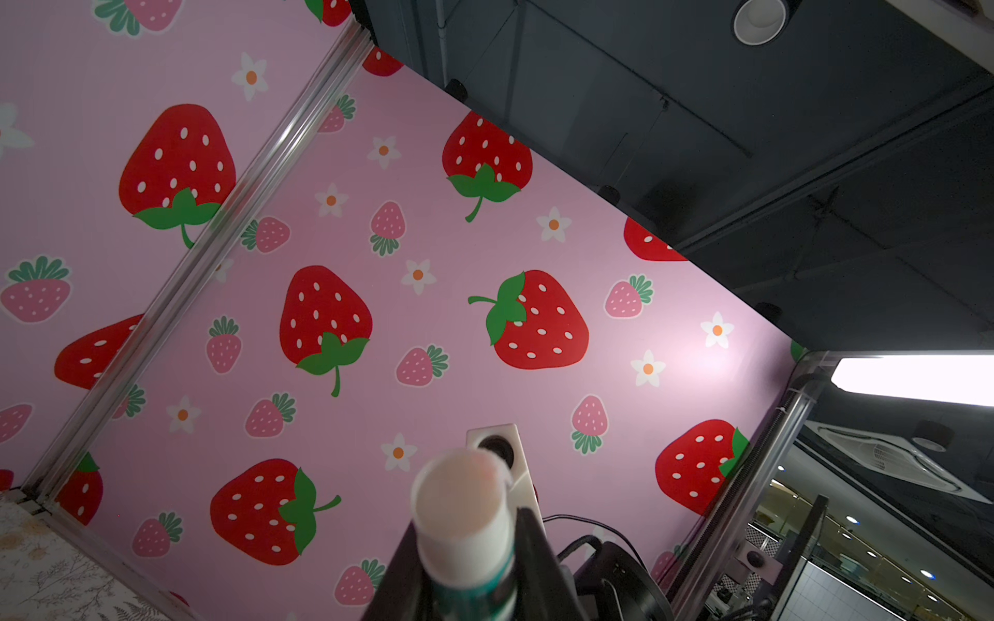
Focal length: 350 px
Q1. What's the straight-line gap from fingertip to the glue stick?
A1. about 3.4 centimeters

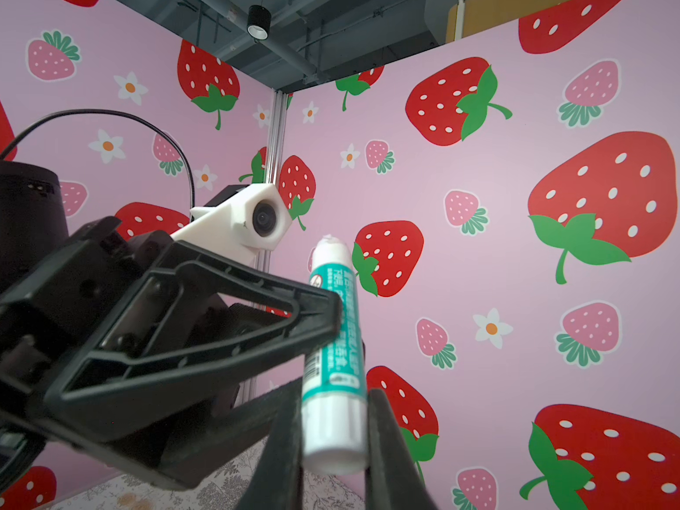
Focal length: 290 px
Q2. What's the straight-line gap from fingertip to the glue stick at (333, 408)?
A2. about 2.1 centimeters

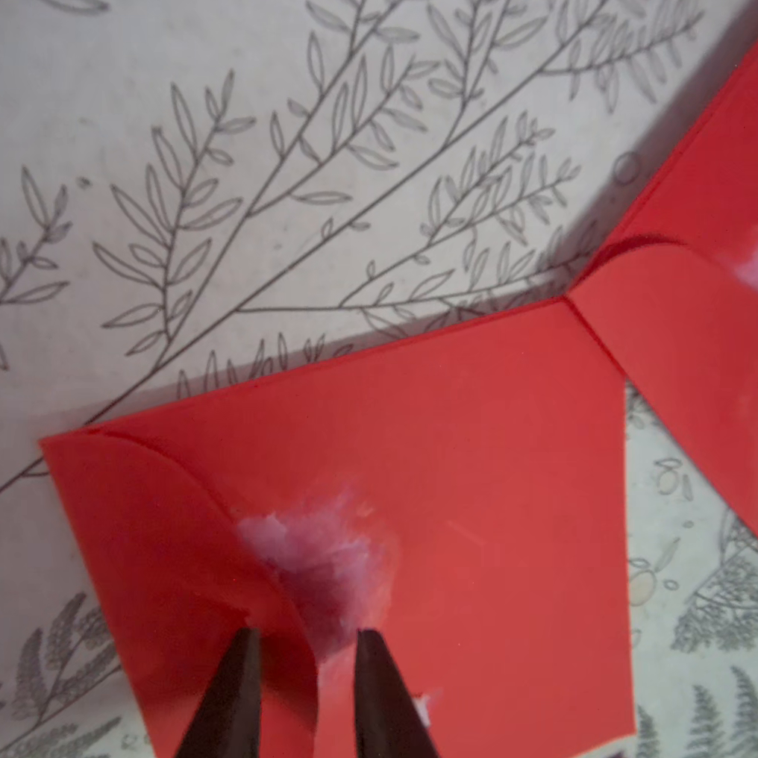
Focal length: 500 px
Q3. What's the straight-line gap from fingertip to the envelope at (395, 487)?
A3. about 3.1 centimeters

